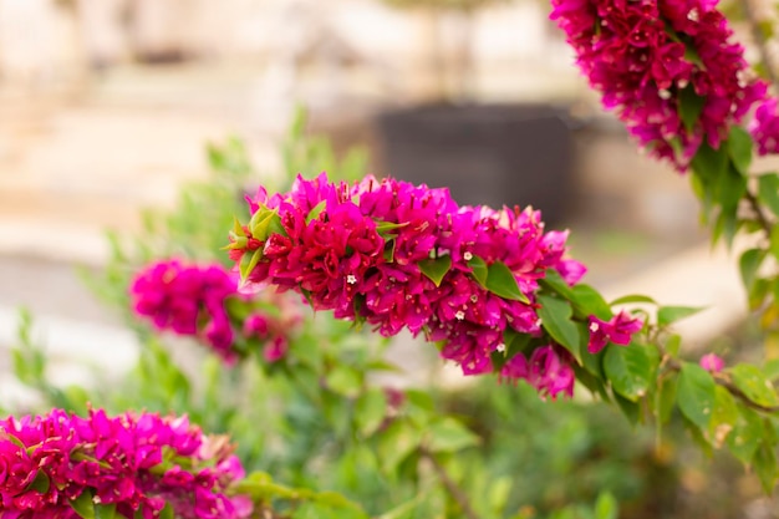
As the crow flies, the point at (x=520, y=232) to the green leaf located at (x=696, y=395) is 19 centimetres.
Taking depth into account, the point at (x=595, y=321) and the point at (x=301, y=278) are 22 centimetres apart.
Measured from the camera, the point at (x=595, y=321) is 104 centimetres away.
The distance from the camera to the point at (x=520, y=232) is 101 centimetres.
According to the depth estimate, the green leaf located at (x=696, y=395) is 108 centimetres from the camera.
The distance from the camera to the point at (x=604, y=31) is 109 centimetres.
